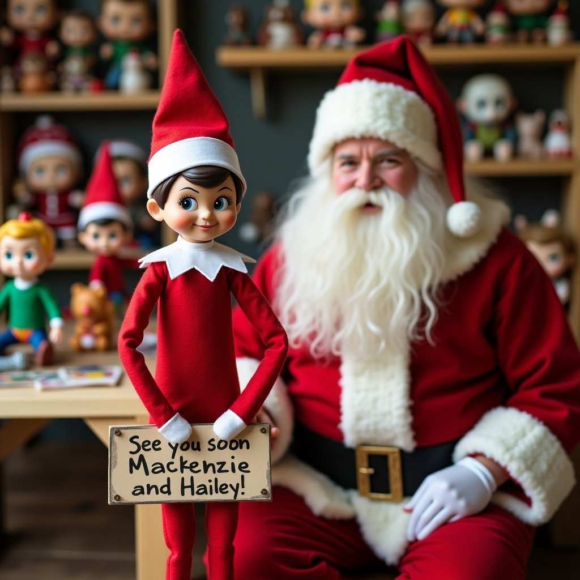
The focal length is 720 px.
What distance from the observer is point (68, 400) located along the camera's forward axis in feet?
3.81

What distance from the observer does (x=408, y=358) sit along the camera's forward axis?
1.23 meters

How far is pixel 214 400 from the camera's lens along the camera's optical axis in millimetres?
882

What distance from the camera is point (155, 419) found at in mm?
850

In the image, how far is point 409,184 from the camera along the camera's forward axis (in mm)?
1264

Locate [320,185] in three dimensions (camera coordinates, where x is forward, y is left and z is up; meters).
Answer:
(1.37, -0.06, 0.20)

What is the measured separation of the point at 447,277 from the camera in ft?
4.06

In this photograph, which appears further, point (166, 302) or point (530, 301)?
point (530, 301)

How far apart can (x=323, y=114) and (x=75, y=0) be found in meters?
1.30

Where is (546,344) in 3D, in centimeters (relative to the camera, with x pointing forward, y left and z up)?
(124, -44, -9)

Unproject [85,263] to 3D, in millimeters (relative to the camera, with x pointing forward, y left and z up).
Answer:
(2115, 600, 79)

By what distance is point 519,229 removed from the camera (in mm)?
2129

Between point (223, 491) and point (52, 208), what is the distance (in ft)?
5.12

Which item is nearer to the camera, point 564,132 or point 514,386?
point 514,386

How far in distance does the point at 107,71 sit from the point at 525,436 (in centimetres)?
173

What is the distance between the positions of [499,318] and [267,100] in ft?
4.05

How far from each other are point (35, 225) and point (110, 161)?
0.37 metres

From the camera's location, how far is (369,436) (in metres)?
1.22

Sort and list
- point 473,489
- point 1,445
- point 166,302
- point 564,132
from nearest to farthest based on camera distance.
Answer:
point 166,302 → point 473,489 → point 1,445 → point 564,132

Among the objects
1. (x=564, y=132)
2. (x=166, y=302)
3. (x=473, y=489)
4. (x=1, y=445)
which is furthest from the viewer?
(x=564, y=132)

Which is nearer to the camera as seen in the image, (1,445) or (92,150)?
(1,445)

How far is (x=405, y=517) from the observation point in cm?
120

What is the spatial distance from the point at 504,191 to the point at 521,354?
1.09 metres
